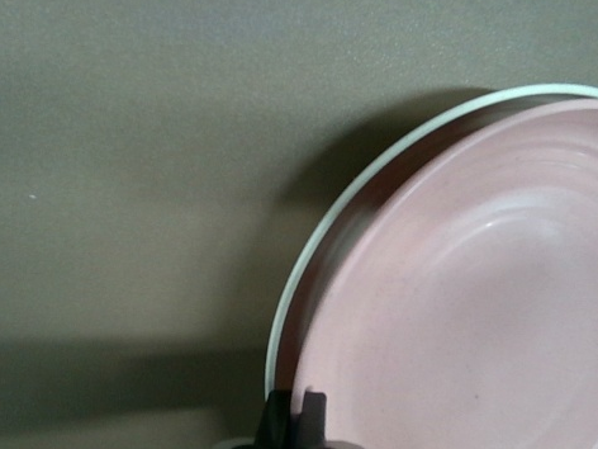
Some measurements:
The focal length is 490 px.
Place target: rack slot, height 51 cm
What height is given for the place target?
The height given is 51 cm.
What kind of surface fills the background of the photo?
A plain greyish-brown surface
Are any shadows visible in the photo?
Yes, there are shadows visible.
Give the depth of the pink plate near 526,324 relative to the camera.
18.6 cm
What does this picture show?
A round pink dish sits inside or on top of another round dish with a pale rim, with dark gripper tips at the bottom edge.
